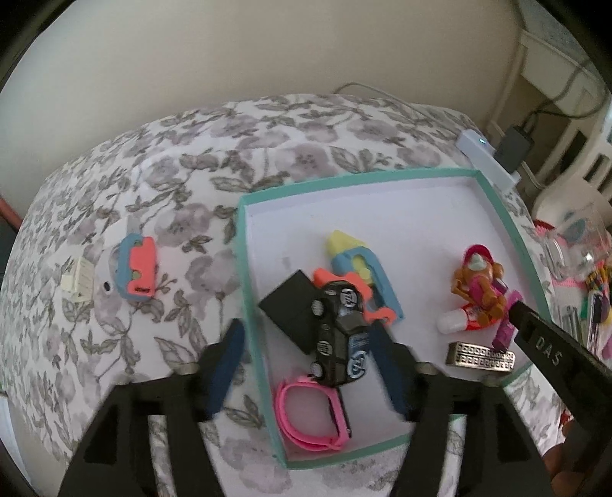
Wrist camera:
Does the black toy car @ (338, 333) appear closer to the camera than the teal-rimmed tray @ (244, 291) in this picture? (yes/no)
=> yes
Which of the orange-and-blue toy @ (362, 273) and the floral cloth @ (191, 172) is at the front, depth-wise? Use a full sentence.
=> Between the orange-and-blue toy @ (362, 273) and the floral cloth @ (191, 172), the one more in the foreground is the orange-and-blue toy.
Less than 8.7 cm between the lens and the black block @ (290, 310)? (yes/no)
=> no
